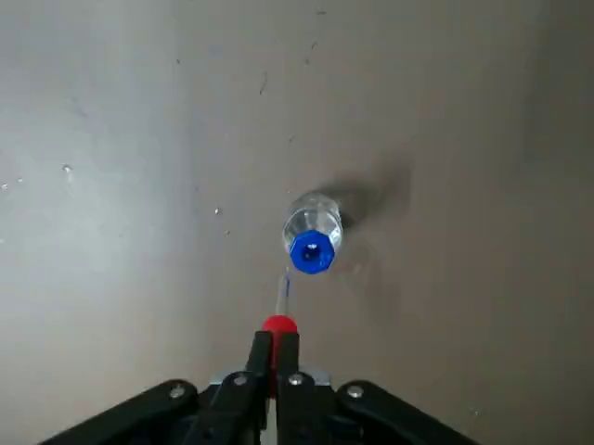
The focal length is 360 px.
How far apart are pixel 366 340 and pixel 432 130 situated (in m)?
0.26

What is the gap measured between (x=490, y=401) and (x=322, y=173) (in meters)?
0.37

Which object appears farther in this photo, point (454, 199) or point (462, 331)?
point (462, 331)

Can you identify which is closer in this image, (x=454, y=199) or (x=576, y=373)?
(x=454, y=199)

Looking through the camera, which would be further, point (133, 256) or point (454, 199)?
point (133, 256)

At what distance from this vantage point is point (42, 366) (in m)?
0.47

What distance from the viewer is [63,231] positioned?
0.41 m

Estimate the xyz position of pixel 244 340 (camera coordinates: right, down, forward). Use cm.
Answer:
(-6.7, 14.5, 44.5)

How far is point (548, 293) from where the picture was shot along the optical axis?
40.9 centimetres

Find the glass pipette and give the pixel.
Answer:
(283, 294)

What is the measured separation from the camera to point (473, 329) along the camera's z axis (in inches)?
16.84

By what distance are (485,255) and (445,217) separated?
6.6 centimetres

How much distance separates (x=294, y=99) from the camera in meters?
0.35

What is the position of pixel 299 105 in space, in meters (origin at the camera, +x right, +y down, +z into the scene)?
(0.001, -0.118, 0.355)

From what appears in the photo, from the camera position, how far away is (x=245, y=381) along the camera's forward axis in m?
0.11

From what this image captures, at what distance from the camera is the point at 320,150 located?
368 millimetres

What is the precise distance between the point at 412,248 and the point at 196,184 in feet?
0.81

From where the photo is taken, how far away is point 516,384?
45.0cm
